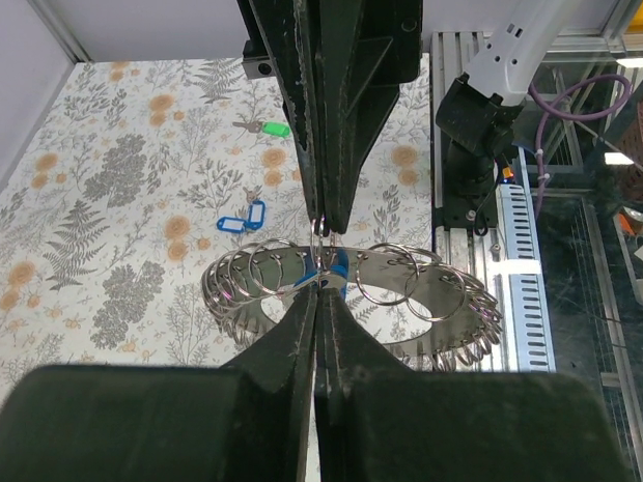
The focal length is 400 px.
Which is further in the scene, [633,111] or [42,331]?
[633,111]

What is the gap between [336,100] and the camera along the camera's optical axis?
0.405 feet

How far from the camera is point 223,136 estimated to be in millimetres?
676

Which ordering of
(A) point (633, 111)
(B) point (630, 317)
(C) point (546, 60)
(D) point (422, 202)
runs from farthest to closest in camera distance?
(B) point (630, 317)
(A) point (633, 111)
(C) point (546, 60)
(D) point (422, 202)

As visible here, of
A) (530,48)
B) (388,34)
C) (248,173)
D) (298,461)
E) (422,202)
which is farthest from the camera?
(248,173)

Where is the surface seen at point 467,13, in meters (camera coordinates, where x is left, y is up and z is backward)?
(-0.258, 0.402, -0.708)

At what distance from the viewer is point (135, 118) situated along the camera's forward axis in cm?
72.4

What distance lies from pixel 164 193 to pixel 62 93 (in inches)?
14.50

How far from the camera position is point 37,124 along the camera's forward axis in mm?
750

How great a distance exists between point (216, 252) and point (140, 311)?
0.414 feet

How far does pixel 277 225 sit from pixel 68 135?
0.452 metres

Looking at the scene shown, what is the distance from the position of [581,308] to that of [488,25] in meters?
0.533

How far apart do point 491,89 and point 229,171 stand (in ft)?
1.277

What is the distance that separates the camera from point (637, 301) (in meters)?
0.823

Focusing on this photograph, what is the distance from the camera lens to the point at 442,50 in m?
0.715

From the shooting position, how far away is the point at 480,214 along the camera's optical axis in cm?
53.7

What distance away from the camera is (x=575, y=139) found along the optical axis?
3.570 feet

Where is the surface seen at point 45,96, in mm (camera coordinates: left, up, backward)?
(538, 280, -783)

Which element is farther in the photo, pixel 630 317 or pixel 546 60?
pixel 630 317

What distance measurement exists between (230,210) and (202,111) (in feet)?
0.748

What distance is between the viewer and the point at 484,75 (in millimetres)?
442

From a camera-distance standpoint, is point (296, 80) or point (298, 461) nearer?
point (298, 461)

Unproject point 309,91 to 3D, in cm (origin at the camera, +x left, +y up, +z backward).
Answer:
(0.4, 4.6, -12.4)
